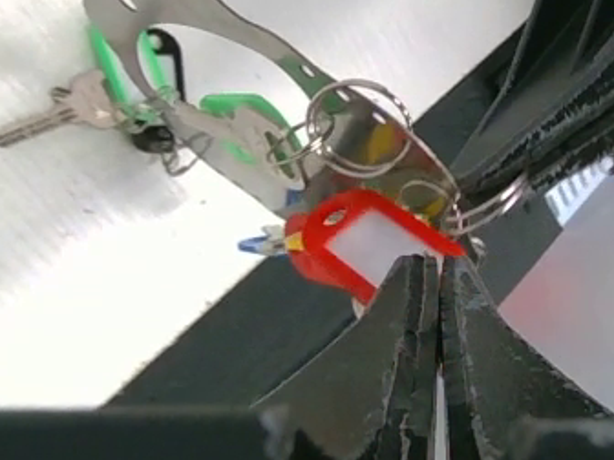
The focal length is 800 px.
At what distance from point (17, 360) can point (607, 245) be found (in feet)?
1.212

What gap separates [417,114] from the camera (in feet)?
1.396

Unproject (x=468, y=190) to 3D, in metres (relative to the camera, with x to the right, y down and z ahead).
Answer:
(0.036, -0.009, 0.172)

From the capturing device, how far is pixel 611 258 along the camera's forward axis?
1.729 ft

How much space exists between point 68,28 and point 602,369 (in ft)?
1.314

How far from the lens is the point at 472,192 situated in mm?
172

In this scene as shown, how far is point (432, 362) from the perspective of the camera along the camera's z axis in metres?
0.096

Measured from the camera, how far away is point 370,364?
9.2 cm

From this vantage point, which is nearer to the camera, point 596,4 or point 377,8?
point 596,4

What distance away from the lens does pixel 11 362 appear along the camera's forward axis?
0.344m

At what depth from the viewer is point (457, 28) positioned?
1.418ft

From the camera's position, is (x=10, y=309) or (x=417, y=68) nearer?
(x=10, y=309)

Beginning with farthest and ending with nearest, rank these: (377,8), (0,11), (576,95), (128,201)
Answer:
(377,8) > (128,201) > (0,11) > (576,95)

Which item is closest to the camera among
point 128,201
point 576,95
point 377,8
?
point 576,95

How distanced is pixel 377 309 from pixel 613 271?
1.523 feet

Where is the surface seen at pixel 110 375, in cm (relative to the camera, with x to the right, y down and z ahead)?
(-8.1, 6.1, 36.5)

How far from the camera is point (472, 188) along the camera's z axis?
6.76 inches

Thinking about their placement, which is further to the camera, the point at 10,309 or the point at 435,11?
the point at 435,11

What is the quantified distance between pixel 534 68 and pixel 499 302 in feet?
1.020

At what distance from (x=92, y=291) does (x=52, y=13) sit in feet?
0.376

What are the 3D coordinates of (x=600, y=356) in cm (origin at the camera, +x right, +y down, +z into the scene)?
(20.3, 8.9, 53.0)

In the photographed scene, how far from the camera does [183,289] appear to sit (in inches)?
14.82

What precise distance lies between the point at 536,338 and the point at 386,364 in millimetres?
430
